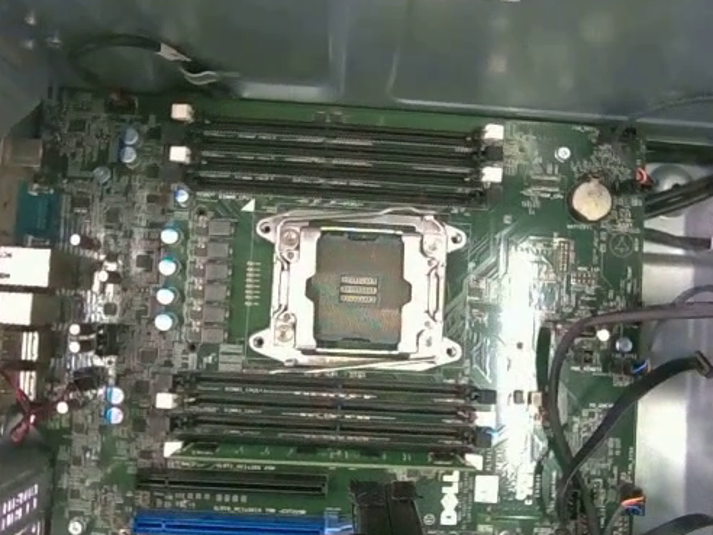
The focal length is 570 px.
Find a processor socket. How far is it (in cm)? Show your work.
Position in the image: (360, 277)
Edge pixels: (273, 286), (444, 291)
Apparent span = √((444 - 273)² + (291 - 286)²) = 171 px
True span ≈ 8.4 cm
Depth = focal length × true span / apparent span = 570 × 8.4 / 171 = 28.0 cm
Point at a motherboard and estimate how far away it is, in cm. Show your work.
Position in the image: (302, 297)
Edge pixels: (27, 358), (540, 377)
Apparent span = √((540 - 27)² + (377 - 358)²) = 513 px
True span ≈ 24.5 cm
Depth = focal length × true span / apparent span = 570 × 24.5 / 513 = 27.2 cm
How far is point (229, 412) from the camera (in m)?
0.278
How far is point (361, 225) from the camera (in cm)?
28.1
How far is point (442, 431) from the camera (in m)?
0.279
